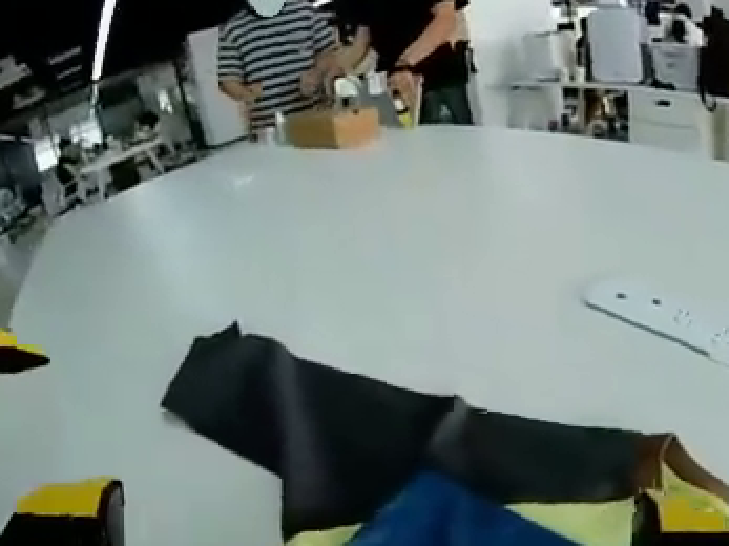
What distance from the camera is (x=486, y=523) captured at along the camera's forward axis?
19.8 centimetres

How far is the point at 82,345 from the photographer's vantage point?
45.8 centimetres

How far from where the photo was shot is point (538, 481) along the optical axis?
0.705 feet

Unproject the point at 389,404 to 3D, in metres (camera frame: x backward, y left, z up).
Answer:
(-0.296, -0.017, -0.090)

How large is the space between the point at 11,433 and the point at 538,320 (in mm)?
517

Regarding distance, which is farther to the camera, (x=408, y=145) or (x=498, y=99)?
(x=498, y=99)

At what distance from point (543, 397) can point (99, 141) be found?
6.084 meters

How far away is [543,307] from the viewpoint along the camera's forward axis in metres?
0.368

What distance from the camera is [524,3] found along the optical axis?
94.19 inches

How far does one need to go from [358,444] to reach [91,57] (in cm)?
623.1

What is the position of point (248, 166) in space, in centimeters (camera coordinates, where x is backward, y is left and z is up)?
(-121.6, 33.0, 30.4)

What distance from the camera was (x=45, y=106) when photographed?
439.8 cm

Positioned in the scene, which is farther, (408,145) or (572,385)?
(408,145)

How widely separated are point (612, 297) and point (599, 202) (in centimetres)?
24.9

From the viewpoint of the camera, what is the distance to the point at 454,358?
1.091 ft

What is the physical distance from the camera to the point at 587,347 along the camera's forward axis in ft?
1.013

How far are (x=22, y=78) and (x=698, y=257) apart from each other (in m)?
6.541

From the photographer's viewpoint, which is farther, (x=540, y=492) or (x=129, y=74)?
(x=129, y=74)

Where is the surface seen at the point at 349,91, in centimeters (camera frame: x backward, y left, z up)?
(-126.8, 4.5, 55.1)

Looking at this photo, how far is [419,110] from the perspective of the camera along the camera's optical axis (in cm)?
134.9

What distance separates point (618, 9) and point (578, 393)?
222.2cm

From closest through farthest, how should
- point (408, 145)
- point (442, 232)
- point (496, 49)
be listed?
point (442, 232) → point (408, 145) → point (496, 49)

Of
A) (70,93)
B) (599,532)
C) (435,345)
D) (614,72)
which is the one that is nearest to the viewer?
(599,532)
